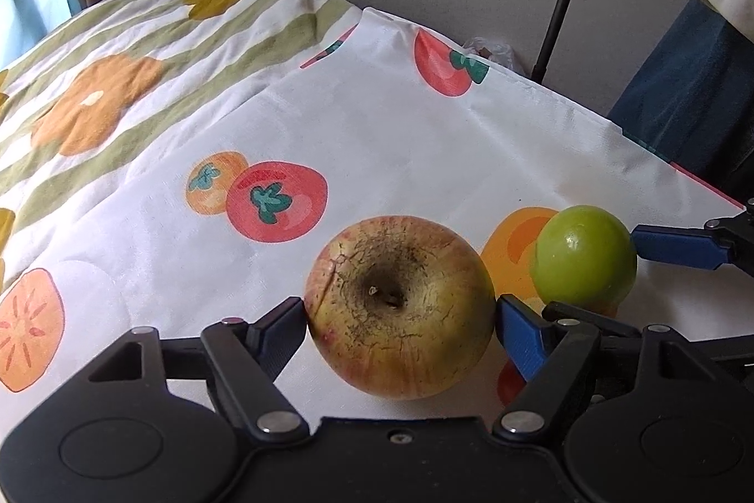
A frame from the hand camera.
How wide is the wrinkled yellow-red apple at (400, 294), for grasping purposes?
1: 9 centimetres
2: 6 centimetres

2

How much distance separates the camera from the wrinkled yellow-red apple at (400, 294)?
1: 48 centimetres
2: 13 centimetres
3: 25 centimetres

2

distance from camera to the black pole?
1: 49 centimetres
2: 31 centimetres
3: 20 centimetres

1

